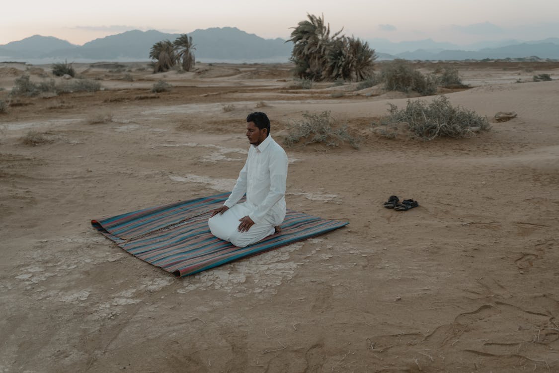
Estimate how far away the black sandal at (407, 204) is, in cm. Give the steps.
Edge pixels: (394, 209), (416, 201)
Physical span ≈ 28.8 cm
Apparent span = sqrt((416 - 394)^2 + (209 - 201)^2) = 23 px
Focal length ≈ 450 px
Distance = focal length * physical span / apparent span = 450 * 28.8 / 23 = 563.5 cm
